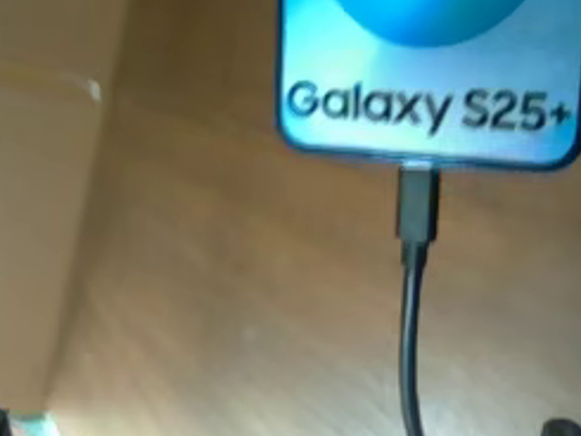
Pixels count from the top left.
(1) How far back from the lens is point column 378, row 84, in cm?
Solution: Roughly 18.1 cm.
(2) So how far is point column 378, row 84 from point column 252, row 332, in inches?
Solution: Looks like 13.5 in.
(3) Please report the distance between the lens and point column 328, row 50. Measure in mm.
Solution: About 183 mm from the camera.
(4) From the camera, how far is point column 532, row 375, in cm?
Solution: I'd estimate 30.2 cm.
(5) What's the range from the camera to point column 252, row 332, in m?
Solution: Around 0.504 m.
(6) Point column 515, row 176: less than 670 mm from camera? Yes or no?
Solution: yes
